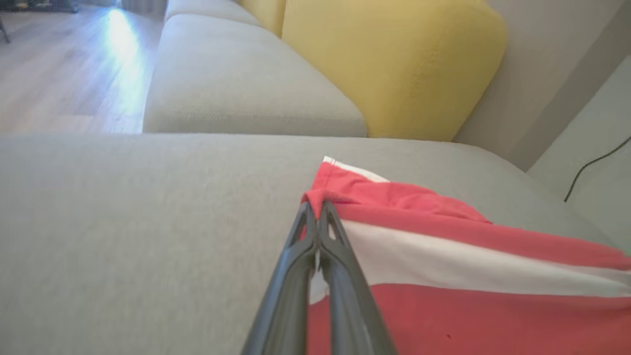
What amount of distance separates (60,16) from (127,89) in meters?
1.747

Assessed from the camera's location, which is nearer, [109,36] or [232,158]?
[232,158]

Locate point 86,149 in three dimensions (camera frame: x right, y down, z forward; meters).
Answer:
(-0.283, -0.048, 0.285)

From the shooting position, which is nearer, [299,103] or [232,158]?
[232,158]

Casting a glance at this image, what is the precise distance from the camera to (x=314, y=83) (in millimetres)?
758

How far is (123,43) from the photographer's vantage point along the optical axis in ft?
5.589

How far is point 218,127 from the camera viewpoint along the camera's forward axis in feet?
1.686

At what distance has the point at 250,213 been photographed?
0.257 metres

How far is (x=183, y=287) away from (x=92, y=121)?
1.138m

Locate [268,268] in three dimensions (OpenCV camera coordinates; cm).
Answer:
(-4.2, 7.2, 21.4)

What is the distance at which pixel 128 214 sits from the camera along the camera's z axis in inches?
8.80

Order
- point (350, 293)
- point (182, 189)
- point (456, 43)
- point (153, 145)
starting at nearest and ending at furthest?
point (350, 293) → point (182, 189) → point (153, 145) → point (456, 43)

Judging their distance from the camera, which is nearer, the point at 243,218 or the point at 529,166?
the point at 243,218

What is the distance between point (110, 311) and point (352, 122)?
25.14 inches

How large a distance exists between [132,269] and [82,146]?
0.212 metres

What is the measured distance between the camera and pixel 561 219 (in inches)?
16.93

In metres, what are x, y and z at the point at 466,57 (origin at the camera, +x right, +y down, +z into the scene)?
(0.385, -0.335, 0.600)

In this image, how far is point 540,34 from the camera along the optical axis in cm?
59.3

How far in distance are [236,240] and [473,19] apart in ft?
2.350

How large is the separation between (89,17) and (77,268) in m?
3.062

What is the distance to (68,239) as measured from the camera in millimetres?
193

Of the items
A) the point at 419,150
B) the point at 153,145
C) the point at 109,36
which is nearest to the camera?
the point at 153,145

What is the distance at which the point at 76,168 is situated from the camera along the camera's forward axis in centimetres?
25.6
